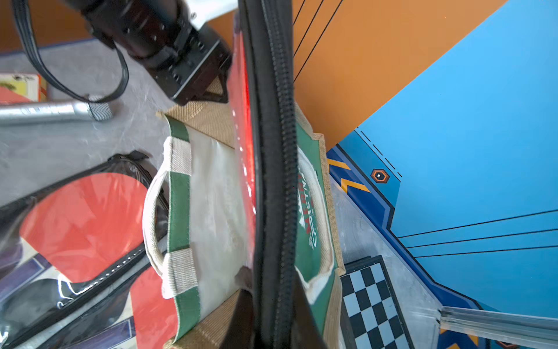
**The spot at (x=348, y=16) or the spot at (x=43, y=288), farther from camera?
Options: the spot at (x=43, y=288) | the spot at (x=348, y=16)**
the spot at (x=348, y=16)

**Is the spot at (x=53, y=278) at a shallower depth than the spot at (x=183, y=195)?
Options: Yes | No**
No

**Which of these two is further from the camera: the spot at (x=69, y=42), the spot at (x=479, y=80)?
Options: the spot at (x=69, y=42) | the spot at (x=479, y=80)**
the spot at (x=69, y=42)

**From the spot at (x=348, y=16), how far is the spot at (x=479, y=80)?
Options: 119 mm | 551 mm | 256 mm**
256 mm

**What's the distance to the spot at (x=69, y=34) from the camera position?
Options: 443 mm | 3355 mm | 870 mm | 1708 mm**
443 mm

